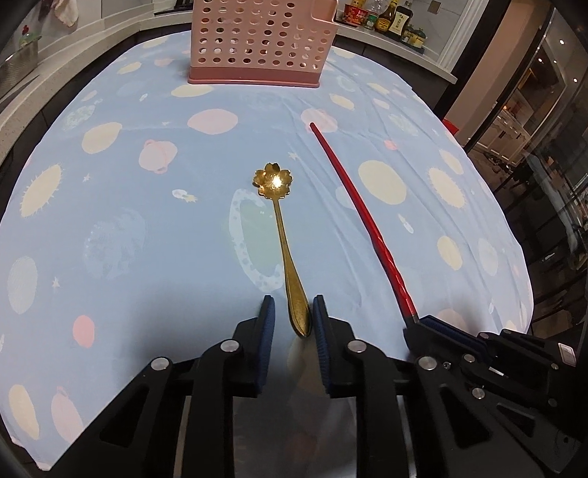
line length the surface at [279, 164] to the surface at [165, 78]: 23.6 cm
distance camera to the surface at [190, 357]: 10.1 cm
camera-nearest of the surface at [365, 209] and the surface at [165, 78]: the surface at [365, 209]
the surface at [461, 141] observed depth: 191.6 cm
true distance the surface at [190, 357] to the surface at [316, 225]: 11.4 cm
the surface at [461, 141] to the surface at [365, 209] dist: 270.2 cm
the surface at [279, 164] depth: 18.1 cm
